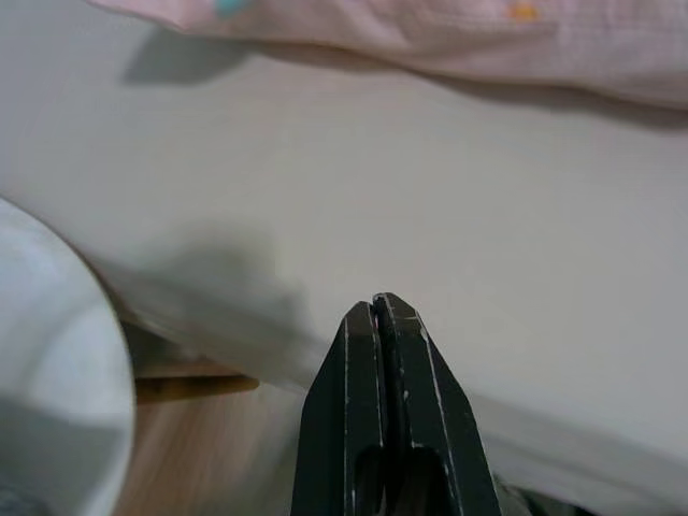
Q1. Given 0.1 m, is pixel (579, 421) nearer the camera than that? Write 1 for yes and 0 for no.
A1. 0

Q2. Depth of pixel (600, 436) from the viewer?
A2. ~0.198 m

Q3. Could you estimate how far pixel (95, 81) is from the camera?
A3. ~0.289 m

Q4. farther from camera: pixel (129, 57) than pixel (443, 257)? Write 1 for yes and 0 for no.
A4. 1

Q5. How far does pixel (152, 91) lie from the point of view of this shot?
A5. ~0.279 m

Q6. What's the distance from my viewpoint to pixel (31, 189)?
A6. ~0.272 m

